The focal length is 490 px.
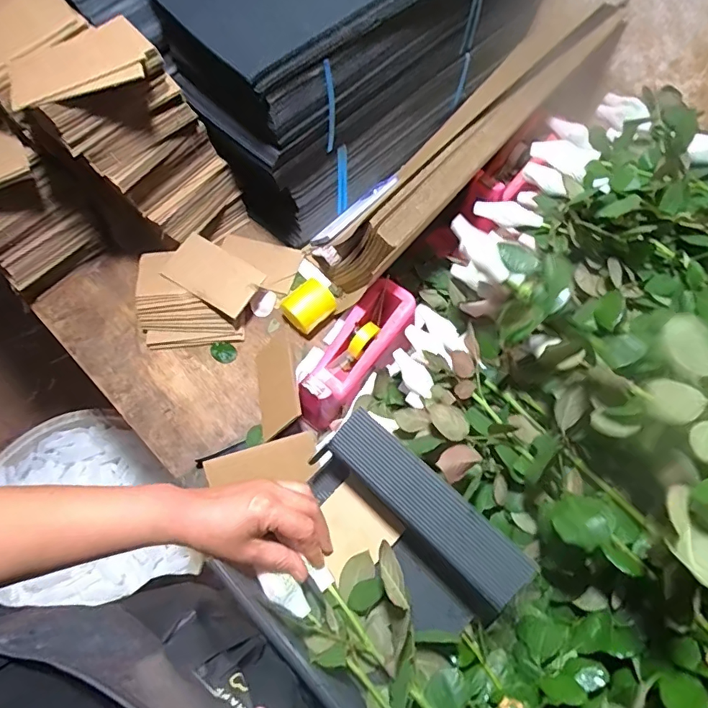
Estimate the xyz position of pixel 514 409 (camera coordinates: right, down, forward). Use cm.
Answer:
(19.0, 6.6, 57.5)

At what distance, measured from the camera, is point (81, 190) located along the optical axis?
0.72m

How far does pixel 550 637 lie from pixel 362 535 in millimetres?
203

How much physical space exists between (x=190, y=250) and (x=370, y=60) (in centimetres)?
37.4

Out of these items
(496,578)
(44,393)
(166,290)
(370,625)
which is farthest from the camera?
(44,393)

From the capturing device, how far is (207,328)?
738mm

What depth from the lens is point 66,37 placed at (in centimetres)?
62.4

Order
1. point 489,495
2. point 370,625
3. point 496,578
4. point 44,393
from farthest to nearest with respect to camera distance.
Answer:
point 44,393 → point 489,495 → point 370,625 → point 496,578

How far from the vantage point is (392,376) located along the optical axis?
68.5 cm

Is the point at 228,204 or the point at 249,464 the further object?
the point at 228,204

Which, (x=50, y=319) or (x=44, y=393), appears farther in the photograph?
(x=44, y=393)

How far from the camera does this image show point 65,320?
0.77 metres

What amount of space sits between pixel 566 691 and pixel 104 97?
0.78 meters

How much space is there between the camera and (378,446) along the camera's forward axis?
1.554ft

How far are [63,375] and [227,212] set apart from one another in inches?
48.49

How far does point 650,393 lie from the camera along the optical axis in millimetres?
390

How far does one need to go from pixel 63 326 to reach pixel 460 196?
641 mm

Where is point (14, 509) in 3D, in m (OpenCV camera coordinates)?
(-0.276, 0.126, 0.396)

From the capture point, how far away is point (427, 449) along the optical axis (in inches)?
21.06

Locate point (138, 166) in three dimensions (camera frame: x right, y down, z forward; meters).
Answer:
(-0.283, -0.246, 0.639)

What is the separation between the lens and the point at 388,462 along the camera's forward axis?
1.540 feet

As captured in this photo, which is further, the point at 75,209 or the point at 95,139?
the point at 75,209

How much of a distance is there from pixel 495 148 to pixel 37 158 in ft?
2.02
